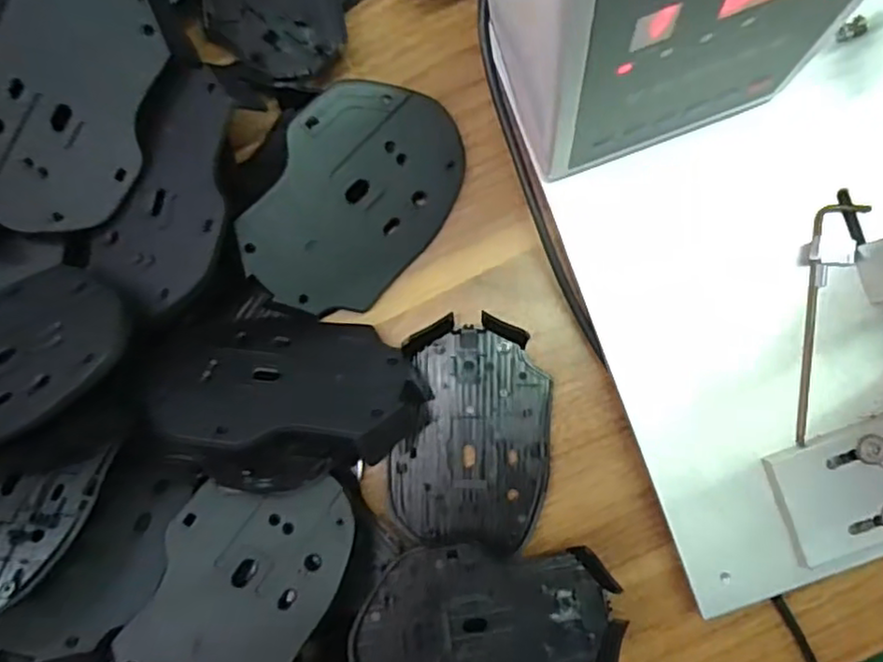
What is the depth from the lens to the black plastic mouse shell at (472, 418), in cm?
32.3
